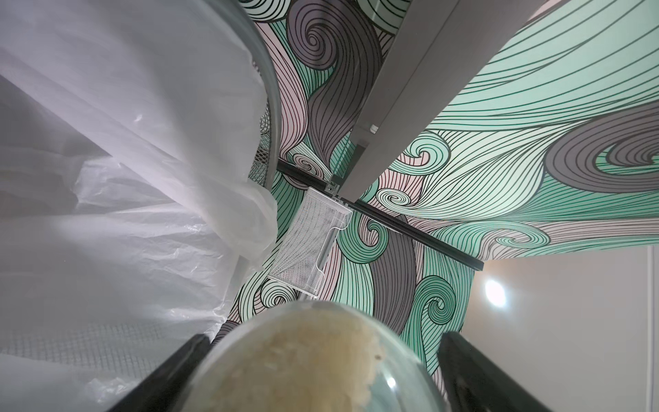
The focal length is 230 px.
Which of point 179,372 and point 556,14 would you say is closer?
point 179,372

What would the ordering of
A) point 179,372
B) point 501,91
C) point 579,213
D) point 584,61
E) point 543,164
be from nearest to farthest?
point 179,372
point 584,61
point 501,91
point 543,164
point 579,213

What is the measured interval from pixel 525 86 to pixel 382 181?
0.363 meters

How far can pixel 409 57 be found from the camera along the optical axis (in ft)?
0.521

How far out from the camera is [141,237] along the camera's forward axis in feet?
0.632

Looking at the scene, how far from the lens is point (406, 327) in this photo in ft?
2.490

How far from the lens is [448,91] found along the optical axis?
167 mm

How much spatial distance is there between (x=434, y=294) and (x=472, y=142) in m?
0.566

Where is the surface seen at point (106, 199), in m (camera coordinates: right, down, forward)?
(-0.171, -0.008, 0.180)

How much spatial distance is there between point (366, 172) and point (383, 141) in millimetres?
74

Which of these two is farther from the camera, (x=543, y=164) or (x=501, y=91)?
(x=543, y=164)

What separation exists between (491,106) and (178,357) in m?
0.431

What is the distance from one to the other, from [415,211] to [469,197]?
0.178m

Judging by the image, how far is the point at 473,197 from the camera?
0.536m

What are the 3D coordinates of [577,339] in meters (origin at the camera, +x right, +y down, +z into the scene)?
(0.580, 0.277, 0.528)

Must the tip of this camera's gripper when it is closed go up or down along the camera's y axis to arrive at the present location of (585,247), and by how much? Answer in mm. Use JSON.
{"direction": "down", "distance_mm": 31}

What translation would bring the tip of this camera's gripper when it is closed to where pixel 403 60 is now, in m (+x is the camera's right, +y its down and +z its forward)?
(0.055, -0.149, 0.067)

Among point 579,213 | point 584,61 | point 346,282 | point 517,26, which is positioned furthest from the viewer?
point 346,282

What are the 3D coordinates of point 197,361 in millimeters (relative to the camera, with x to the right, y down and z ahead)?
(-45, 50, 81)

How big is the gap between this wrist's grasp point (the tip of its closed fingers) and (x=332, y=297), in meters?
0.674

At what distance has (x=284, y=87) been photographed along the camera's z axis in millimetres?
475

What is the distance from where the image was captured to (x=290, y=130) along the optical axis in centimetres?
60.7

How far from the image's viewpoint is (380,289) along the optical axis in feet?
2.528

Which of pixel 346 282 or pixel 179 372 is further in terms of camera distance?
pixel 346 282

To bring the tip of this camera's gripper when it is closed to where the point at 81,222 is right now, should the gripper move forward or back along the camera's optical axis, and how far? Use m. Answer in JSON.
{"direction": "forward", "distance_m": 0.081}

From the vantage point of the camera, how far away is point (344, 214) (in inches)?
27.57

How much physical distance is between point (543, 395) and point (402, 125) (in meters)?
0.741
